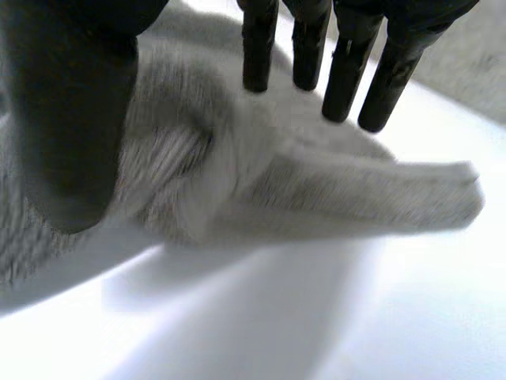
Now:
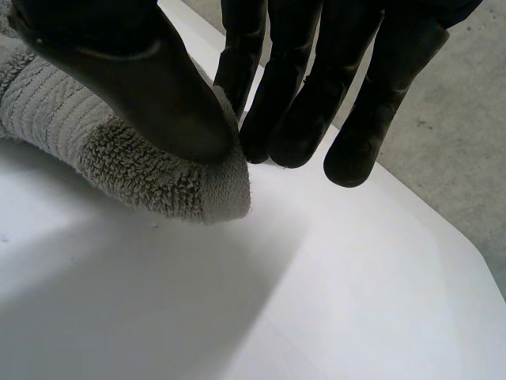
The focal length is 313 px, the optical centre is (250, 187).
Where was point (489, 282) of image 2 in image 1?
out of view
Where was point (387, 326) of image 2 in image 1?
out of view
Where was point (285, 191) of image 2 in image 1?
[482, 269]
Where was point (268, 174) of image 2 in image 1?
[452, 246]
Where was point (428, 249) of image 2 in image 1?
out of view
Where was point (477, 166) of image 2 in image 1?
out of view
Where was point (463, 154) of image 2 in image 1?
out of view
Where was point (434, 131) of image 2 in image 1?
out of view
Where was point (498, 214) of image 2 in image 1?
out of view
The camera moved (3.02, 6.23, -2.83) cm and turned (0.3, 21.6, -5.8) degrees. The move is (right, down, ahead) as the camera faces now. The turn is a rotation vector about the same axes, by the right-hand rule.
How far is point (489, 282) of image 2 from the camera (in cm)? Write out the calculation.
Match in image 1: out of view, so can't triangulate
Depth ≈ 46.0 cm
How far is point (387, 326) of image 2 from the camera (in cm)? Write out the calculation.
Match in image 1: out of view, so can't triangulate
Depth ≈ 21.2 cm
